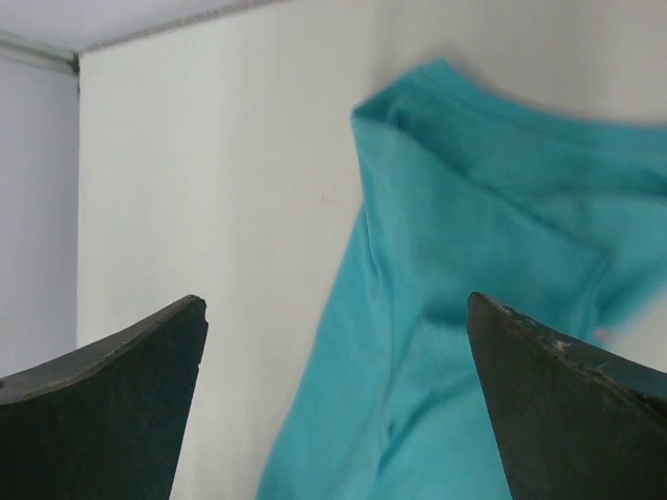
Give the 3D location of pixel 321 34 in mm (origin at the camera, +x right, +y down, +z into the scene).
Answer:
(-10, -183, 380)

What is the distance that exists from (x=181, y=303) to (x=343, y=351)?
0.873 ft

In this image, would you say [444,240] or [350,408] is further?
[350,408]

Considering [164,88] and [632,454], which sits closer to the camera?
[632,454]

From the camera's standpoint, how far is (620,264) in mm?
257

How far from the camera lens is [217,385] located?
0.480 meters

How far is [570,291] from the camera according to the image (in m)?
0.273

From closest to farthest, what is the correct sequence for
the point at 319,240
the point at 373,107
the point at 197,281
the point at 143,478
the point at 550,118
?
1. the point at 143,478
2. the point at 550,118
3. the point at 373,107
4. the point at 319,240
5. the point at 197,281

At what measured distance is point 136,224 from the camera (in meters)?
0.557

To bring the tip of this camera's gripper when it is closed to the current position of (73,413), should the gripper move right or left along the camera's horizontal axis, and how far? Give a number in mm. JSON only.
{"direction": "left", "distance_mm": 44}

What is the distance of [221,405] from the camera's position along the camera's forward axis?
1.571ft

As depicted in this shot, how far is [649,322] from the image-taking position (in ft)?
0.837

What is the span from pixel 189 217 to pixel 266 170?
125 millimetres

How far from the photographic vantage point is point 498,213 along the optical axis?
299 mm

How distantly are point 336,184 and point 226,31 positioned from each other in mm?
208

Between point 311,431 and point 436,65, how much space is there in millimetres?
324

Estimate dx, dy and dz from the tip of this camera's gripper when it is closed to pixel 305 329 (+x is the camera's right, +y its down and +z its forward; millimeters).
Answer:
(-26, 54, 256)

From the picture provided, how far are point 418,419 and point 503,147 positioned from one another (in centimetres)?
20.9

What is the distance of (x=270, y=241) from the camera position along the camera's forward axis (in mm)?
426

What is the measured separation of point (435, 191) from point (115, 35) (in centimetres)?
46.9

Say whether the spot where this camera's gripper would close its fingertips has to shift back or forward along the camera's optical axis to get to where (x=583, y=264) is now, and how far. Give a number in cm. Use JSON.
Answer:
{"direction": "forward", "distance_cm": 11.9}

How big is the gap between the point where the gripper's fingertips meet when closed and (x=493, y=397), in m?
0.056

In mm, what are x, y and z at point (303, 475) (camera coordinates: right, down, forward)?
(-27, 208, 411)

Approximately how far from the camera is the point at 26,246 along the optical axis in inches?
26.48

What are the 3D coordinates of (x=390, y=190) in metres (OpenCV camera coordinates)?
(0.043, -0.046, 0.342)

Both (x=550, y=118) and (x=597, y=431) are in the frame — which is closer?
(x=597, y=431)

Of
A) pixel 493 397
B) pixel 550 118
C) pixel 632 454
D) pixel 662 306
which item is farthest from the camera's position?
pixel 550 118
